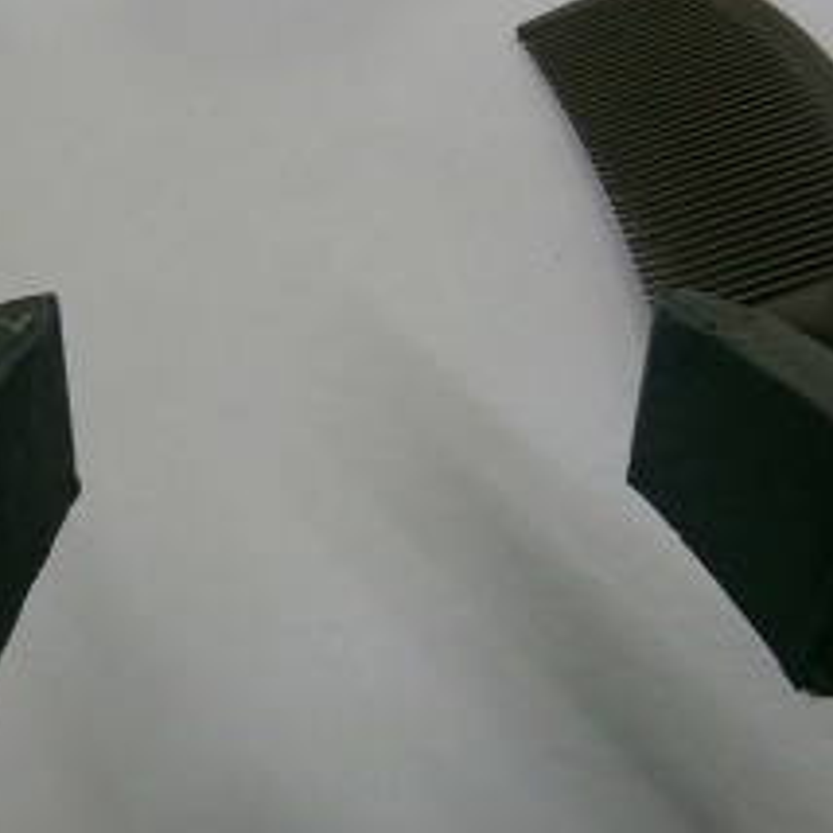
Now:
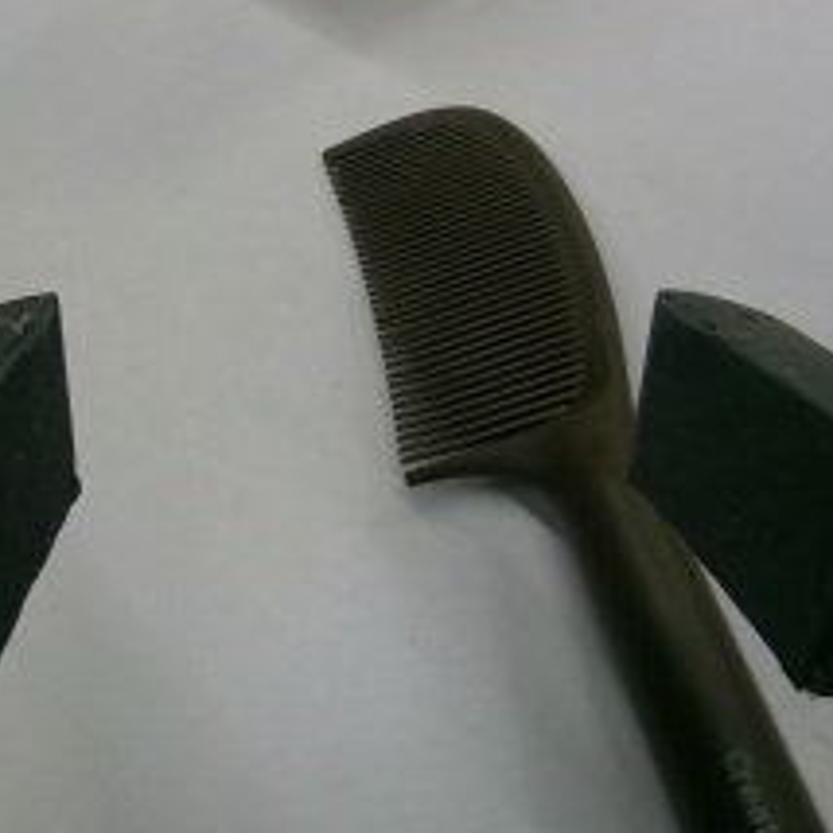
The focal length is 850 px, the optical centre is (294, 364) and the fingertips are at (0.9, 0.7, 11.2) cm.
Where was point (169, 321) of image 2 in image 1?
[359, 197]
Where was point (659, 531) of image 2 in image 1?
out of view
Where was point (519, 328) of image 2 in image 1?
[782, 187]
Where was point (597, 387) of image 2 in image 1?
out of view
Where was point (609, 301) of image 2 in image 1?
out of view
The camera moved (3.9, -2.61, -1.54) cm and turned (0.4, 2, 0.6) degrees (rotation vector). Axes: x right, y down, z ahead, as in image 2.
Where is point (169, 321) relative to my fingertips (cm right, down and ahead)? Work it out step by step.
Same point in image 1: (359, 197)
Lens distortion: small
With the camera's turn undone = (359, 197) rotated by (-0.4, -2, -0.6) degrees = (327, 203)
Shift in x = 327 − 169 = 158 px
Pixels from centre = 327 − 294 = 33 px
Depth = (focal length × move right − pixels from centre × move ahead) ÷ shift = (850 × 3.9 − 33 × (-1.54)) ÷ 158 = (3315 − (-50.82)) ÷ 158 = 3365.82 ÷ 158 = 21.3 cm
Right of the camera = (x − centre x) × depth ÷ focal length = (169 − 294) × 21.3 ÷ 850 = -3.1 cm
Down from the camera = (y − centre y) × depth ÷ focal length = (321 − 364) × 21.3 ÷ 850 = -1.1 cm
From the fingertips = (right, down, depth) − fingertips = (-3.1, -1.1, 21.3) − (0.9, 0.7, 11.2) = (-4.0, -1.8, 10.1) cm
Would closing now pinch that exact spot? no
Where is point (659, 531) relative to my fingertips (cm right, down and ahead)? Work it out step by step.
Same point in image 1: out of view, so can't triangulate
Depth by eye ≈ 14.2 cm
Right of the camera = (x − centre x) × depth ÷ focal length = (659 − 294) × 14.2 ÷ 850 = 6.1 cm
Down from the camera = (y − centre y) × depth ÷ focal length = (531 − 364) × 14.2 ÷ 850 = 2.8 cm
From the fingertips = (right, down, depth) − fingertips = (6.1, 2.8, 14.2) − (0.9, 0.7, 11.2) = (5.2, 2.1, 3.0) cm
Would closing now pinch that exact spot? no
